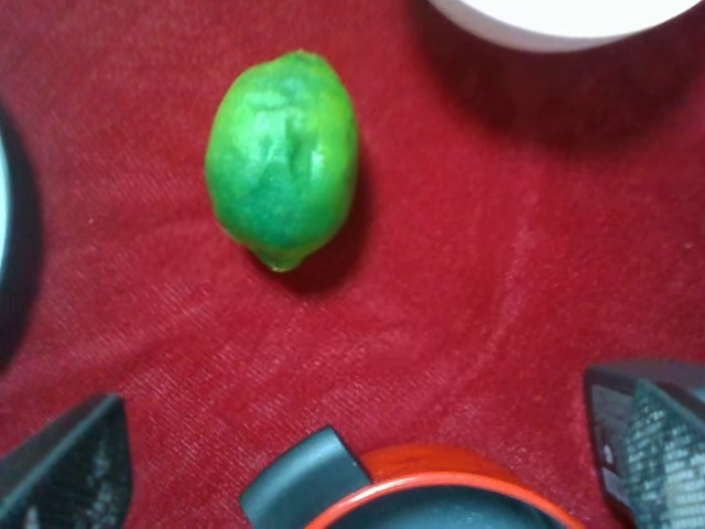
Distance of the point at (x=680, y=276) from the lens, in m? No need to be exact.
0.31 metres.
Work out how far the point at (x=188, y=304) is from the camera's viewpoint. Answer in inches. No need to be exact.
12 inches.
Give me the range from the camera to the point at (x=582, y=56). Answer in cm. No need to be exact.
32 centimetres.
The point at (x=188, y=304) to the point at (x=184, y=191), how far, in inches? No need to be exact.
2 inches.
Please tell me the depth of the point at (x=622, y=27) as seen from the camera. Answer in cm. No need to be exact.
25 centimetres.
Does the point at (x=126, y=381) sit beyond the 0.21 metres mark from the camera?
Yep.
